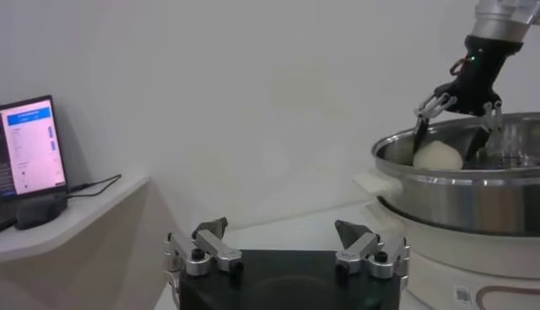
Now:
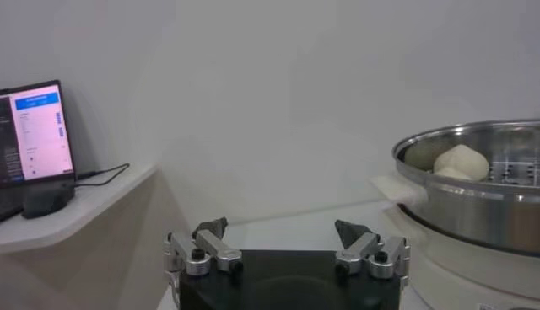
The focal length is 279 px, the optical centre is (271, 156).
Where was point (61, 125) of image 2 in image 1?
[53, 139]
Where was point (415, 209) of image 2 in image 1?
[392, 200]
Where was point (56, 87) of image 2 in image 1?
[48, 102]
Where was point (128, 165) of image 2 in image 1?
[120, 176]
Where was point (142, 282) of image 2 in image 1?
[136, 294]
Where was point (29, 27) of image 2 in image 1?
[20, 45]
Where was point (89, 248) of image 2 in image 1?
[81, 262]
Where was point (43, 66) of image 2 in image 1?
[34, 82]
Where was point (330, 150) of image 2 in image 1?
[317, 154]
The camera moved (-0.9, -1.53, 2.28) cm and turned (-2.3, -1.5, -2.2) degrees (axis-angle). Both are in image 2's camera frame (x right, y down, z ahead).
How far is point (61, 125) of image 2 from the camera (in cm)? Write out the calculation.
Same point in image 1: (53, 139)
Lens distortion: small
With the camera's turn undone = (53, 139) rotated by (2.3, 1.5, 2.2) degrees = (65, 120)
Parallax in y = 120 − 125 = -5 px, too small to triangulate
Estimated depth ≈ 64.5 cm
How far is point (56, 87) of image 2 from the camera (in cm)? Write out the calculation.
Same point in image 1: (48, 102)
Lens distortion: small
With the camera's turn undone = (48, 102) rotated by (2.3, 1.5, 2.2) degrees = (60, 83)
Parallax in x = 60 − 56 = 4 px, too small to triangulate
Estimated depth ≈ 63.8 cm
